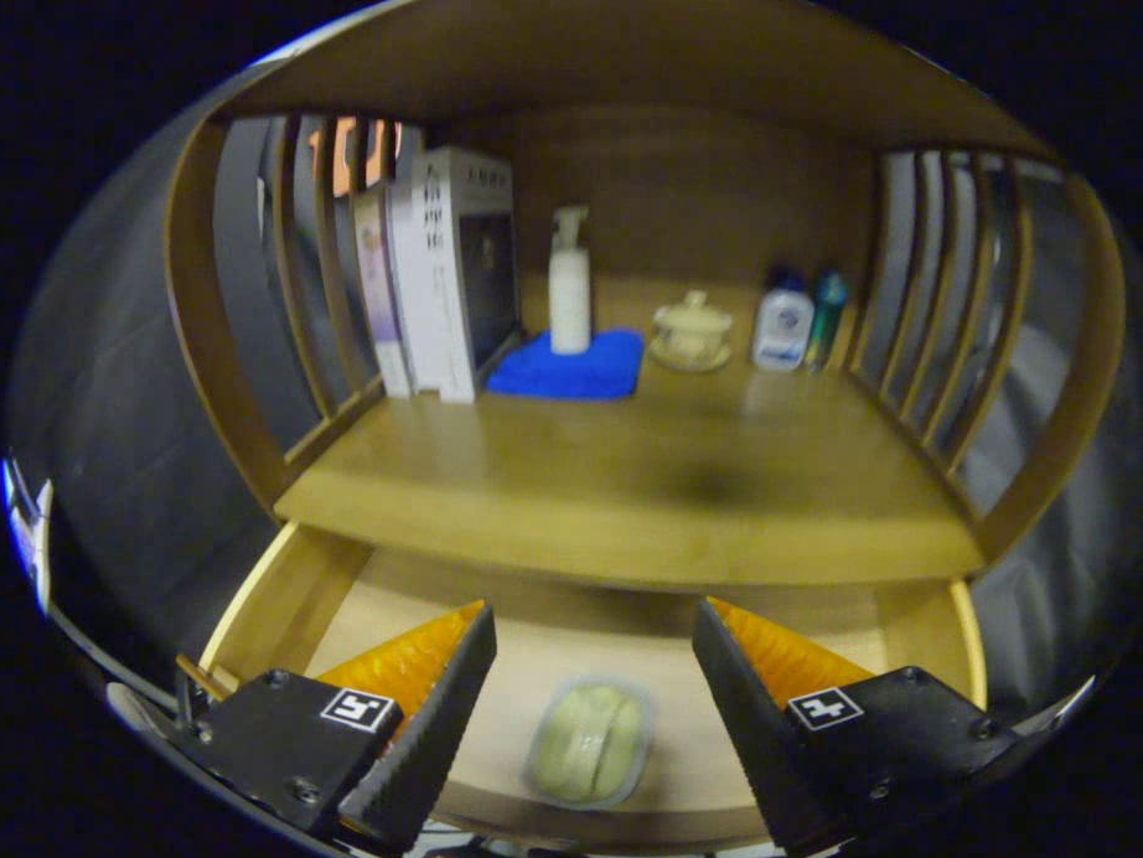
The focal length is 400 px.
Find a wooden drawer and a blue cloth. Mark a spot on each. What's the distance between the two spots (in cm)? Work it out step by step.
Wooden drawer: at (286, 608), depth ≈ 20.7 cm
Blue cloth: at (565, 367), depth ≈ 34.9 cm
Gap in the image plane ≈ 30.4 cm
Depth gap = 34.9 - 20.7 = 14.2 cm
Distance = sqrt(gap in the image plane^2 + depth gap^2) = sqrt(30.4^2 + 14.2^2) = 33.6 cm
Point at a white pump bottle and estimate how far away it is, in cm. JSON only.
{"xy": [569, 284], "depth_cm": 39.0}
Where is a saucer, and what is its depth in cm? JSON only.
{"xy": [692, 365], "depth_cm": 38.6}
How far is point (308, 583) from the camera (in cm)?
23.6
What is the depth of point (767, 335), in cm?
41.3
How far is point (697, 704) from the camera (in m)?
0.223
